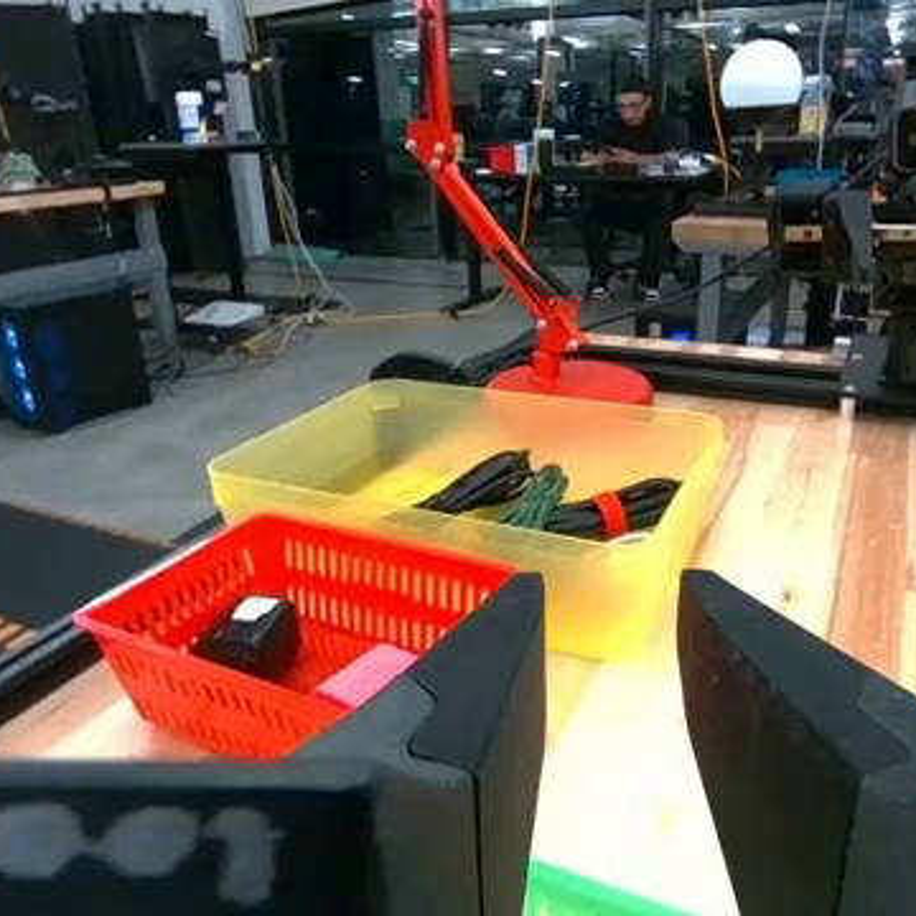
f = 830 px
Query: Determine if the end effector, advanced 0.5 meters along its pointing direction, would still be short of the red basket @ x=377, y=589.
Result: no
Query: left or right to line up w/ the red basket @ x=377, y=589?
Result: left
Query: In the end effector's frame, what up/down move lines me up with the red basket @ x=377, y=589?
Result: down by 0.133 meters
